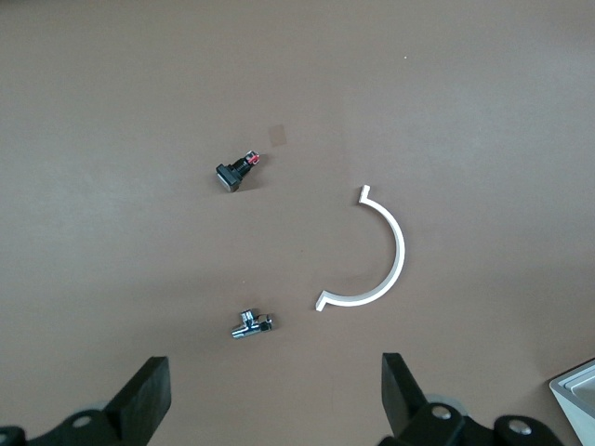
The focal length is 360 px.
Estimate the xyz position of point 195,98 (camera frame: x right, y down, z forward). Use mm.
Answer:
(-155, -191, 532)

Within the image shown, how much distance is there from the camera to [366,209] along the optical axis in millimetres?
531

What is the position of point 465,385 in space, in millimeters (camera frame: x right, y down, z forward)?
(250, 239, 541)

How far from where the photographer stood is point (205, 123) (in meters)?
0.53

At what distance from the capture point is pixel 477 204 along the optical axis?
52.4cm

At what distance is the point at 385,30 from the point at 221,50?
0.24 metres

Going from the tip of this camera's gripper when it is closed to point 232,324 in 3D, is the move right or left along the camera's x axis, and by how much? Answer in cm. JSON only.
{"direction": "left", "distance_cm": 9.3}

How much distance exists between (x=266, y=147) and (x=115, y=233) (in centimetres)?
26.6

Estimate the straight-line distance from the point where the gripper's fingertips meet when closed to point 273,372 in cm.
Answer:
42.1

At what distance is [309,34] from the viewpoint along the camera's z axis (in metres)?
0.52

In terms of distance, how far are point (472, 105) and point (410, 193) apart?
0.507 ft

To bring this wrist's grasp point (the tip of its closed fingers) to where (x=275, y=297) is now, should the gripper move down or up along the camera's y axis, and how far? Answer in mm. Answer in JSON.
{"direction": "down", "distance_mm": 45}

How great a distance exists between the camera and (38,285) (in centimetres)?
56.0

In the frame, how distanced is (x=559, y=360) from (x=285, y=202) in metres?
0.47

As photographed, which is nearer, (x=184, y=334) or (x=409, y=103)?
(x=409, y=103)

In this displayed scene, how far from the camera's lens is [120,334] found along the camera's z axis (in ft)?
1.83

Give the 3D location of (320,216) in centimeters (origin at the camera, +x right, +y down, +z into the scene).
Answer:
(2.9, -1.5, 53.5)

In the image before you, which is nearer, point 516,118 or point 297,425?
point 516,118

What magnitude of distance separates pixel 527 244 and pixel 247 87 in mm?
471

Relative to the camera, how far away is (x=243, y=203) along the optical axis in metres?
0.54

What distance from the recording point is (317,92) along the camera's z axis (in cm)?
52.4

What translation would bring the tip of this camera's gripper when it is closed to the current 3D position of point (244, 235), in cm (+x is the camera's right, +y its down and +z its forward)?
(-7.4, -5.0, 37.7)

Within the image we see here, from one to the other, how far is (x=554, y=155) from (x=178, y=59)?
0.56 m

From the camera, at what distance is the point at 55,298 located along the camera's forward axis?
22.04 inches

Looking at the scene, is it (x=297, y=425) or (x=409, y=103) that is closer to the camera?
(x=409, y=103)
